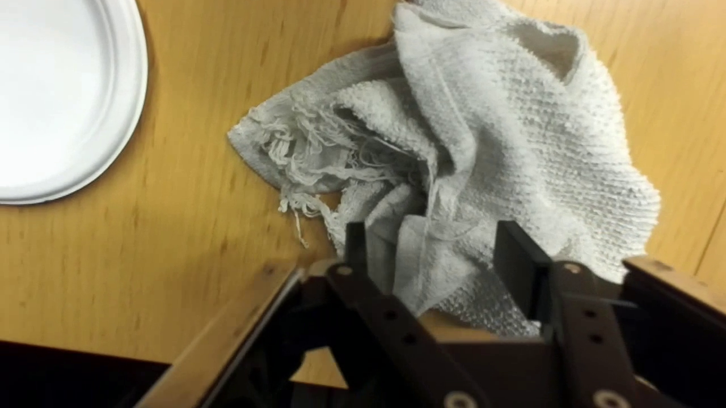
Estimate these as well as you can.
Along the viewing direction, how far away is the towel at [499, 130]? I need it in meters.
Approximately 0.193m.
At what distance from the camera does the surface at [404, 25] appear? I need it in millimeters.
Approximately 197mm.
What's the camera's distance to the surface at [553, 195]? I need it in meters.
Approximately 0.211m.
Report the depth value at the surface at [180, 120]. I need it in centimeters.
Approximately 24.1cm.
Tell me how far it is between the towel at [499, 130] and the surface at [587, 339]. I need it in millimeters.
Approximately 119mm.
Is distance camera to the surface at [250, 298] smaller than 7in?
Yes.
